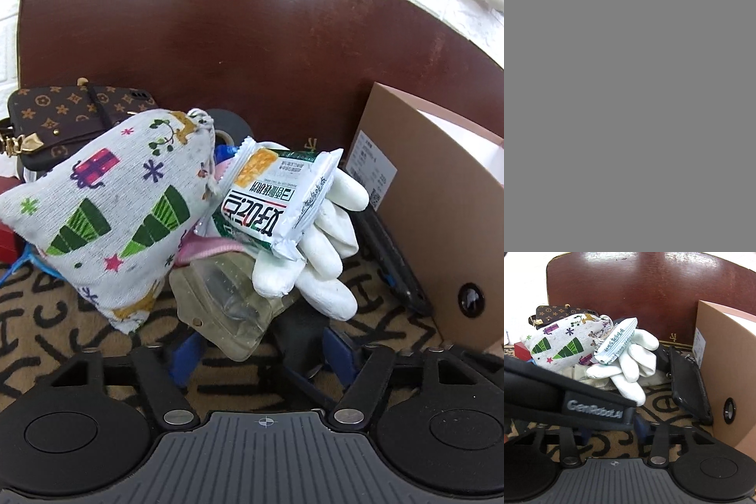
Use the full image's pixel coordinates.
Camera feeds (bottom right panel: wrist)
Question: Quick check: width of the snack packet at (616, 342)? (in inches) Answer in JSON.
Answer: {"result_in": 0.9}

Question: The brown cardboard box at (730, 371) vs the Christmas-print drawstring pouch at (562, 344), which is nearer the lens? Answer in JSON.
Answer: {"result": "brown cardboard box"}

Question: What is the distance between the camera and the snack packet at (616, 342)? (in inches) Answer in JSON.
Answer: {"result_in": 6.3}

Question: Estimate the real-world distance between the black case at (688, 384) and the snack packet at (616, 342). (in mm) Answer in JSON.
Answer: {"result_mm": 112}

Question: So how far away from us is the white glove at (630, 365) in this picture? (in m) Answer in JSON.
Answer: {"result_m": 0.170}

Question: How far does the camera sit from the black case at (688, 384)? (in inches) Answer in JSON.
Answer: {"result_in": 7.3}

